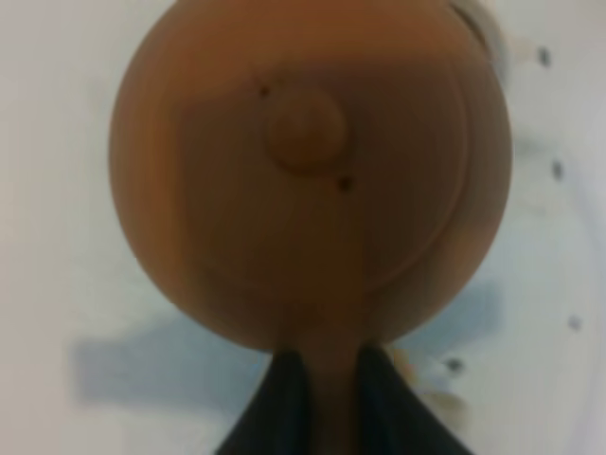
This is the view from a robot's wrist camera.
Tell me the distance from the viewpoint to the surface at [42, 298].

about 0.202 metres

In this picture, how far from the camera is the surface at [9, 258]?

about 0.197 metres

Find which of the surface at [39, 47] and the surface at [570, 104] lies farther from the camera.

the surface at [570, 104]

i need the depth for the surface at [87, 288]

about 0.207 metres

Depth of the surface at [455, 388] from the viewer?

about 0.279 metres

What distance separates the surface at [195, 422] from the camera?

about 0.227 metres

